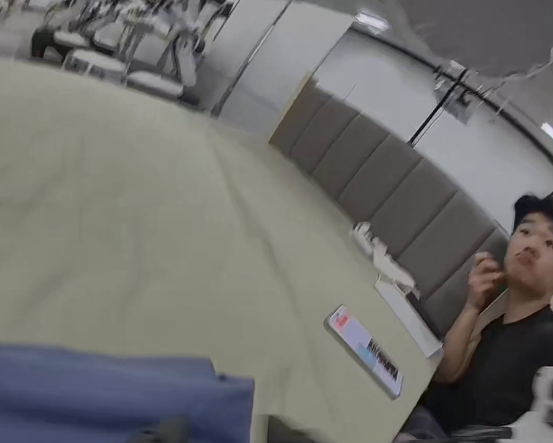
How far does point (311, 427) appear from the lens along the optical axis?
8.56 inches

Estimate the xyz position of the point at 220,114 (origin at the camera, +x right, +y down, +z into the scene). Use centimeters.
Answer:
(-63.7, -133.5, 349.5)

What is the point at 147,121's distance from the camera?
2.084ft

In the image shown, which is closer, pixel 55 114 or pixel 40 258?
pixel 40 258

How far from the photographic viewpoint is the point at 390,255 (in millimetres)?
945

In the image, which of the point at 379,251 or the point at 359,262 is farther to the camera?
the point at 379,251

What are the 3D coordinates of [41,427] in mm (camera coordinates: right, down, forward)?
(-102, 86, 77)

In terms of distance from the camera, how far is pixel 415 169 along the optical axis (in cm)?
94.1

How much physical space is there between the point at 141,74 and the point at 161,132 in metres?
2.051

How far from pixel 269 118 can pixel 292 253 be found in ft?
8.914

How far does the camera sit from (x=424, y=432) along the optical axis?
36.6 centimetres

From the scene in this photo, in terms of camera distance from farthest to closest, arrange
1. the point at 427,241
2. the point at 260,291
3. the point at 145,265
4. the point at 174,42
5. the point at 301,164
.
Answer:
1. the point at 174,42
2. the point at 301,164
3. the point at 427,241
4. the point at 260,291
5. the point at 145,265

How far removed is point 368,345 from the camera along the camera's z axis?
1.302 ft

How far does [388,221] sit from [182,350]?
0.900 meters

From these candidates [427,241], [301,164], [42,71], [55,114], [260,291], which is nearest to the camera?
[260,291]

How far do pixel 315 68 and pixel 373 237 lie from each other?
226.2cm

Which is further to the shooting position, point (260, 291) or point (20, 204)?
point (260, 291)

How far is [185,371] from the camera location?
18.1 cm

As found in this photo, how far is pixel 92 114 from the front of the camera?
493 millimetres

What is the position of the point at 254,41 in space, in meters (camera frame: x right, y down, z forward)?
(-0.178, -2.246, 3.278)

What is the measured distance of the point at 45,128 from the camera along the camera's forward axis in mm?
347

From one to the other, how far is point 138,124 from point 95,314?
52.5 cm

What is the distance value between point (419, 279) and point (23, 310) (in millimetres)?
974
